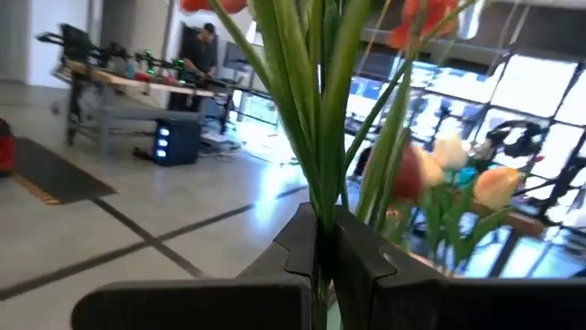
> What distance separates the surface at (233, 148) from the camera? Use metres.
Roughly 4.44 m
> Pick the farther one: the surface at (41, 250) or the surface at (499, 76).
The surface at (499, 76)
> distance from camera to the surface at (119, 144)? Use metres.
Roughly 3.37 m
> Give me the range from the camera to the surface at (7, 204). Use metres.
Roughly 1.84 m
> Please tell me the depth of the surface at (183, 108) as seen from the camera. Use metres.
Roughly 3.44 m
